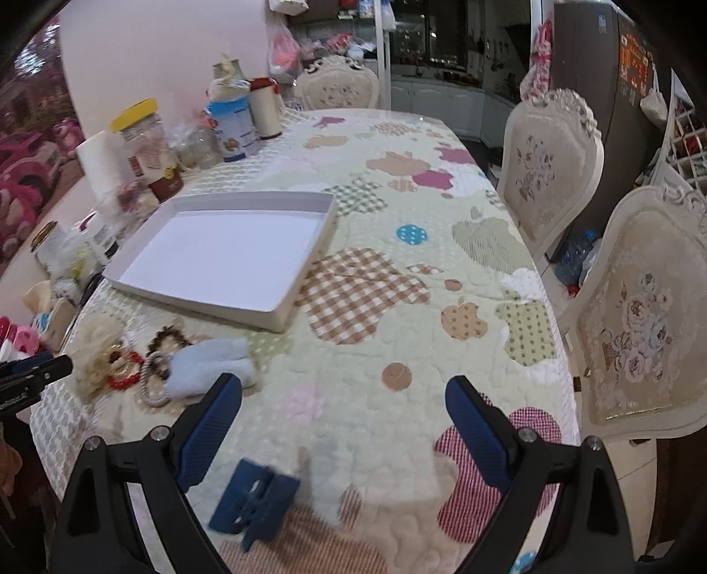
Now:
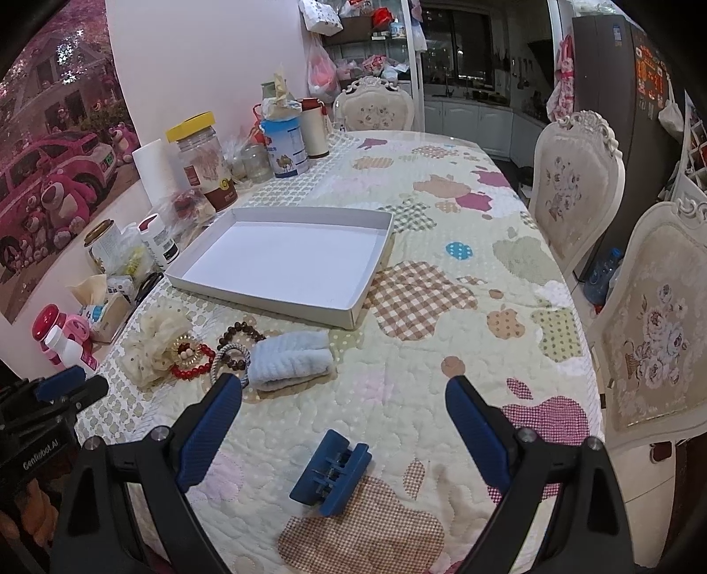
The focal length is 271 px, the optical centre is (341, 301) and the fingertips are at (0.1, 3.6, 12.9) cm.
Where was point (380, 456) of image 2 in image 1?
[309, 481]
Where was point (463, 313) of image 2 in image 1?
[412, 309]
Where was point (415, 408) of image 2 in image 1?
[350, 426]
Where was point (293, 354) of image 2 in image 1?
[210, 366]
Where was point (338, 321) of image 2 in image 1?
[263, 323]
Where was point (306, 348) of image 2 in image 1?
[224, 358]
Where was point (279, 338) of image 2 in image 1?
[199, 346]
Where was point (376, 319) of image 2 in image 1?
[308, 319]
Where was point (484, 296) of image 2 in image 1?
[438, 288]
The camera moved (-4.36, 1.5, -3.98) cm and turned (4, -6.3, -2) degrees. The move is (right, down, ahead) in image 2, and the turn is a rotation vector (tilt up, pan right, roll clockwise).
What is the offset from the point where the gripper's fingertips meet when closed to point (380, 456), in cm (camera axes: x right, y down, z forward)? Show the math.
In image 1: (309, 481)
Lens distortion: too large to triangulate
Depth ≈ 20.4 cm
Right of the camera ≈ 3.4 cm
Down from the camera ≈ 13.3 cm
From the fingertips = (right, down, depth) - fingertips = (3.4, 13.3, 20.4) - (0.1, 3.6, 12.9) = (3.3, 9.7, 7.5) cm
Between the fingers? no
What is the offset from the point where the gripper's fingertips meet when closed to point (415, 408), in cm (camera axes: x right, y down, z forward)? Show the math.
In image 1: (350, 426)
Lens distortion: small
Without the rotation = (350, 426) rotated by (-4, 6.3, 2) degrees = (376, 452)
Disparity in y = 452 - 408 = 44 px
Pixels from centre = 452 - 301 = 151 px
Depth = (focal length · move down - pixels from centre · move ahead) / disparity = (271 · 1.5 - 151 · (-3.98)) / 44 = (406.5 - (-600.98)) / 44 = 1007.48 / 44 = 22.9 cm
Right of the camera ≈ 6.9 cm
Down from the camera ≈ 9.8 cm
From the fingertips = (right, down, depth) - fingertips = (6.9, 9.8, 22.9) - (0.1, 3.6, 12.9) = (6.8, 6.2, 10.0) cm
Between the fingers? no
